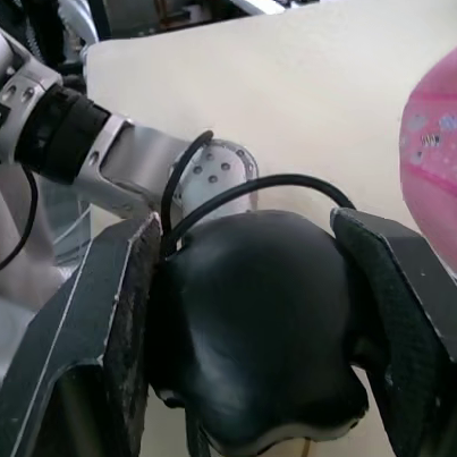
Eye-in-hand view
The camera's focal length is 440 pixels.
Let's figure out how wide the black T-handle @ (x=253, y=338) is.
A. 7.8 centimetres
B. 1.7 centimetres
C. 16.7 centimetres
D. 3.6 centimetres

D

